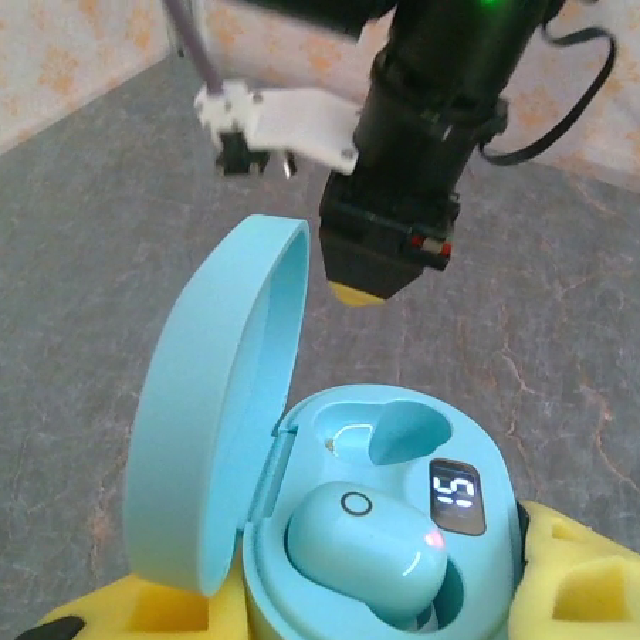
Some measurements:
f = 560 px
Input: With the camera turned upside down around its lens axis, which side of the earbud near x=356, y=539 would the display be on, left or right?
Output: Left.
Input: Someone facing the camera is told to glance toward the lid. With 12 o'clock straight ahead, should they glance nearer 3 o'clock or 9 o'clock?
Output: 3 o'clock.
Input: In a mirrored, selfie-style preview of this shot, which way from the lid is the earbud near x=356, y=539: left or right?
Output: Left.
Input: Which side of the photo, top or bottom, should a crop start from so that the lid disappears before the display?
Output: Top.
Input: If this scene were split into depth-ordered layers for compositing, would the layer for the lid sit below the layer for the display?
Output: No.
